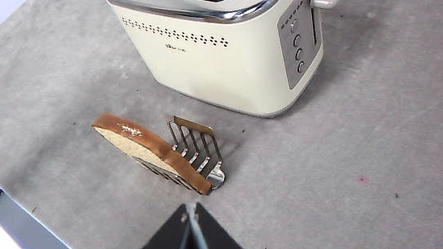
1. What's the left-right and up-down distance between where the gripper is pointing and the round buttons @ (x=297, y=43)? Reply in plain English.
4.7 inches to the right and 1.1 inches up should do it.
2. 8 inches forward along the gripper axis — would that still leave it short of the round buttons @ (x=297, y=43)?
Yes
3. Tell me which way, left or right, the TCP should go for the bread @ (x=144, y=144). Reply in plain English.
Easy: left.
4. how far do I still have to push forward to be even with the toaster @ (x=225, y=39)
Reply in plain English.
11.2 inches more.
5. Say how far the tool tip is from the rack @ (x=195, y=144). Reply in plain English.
I estimate 14.6 inches.
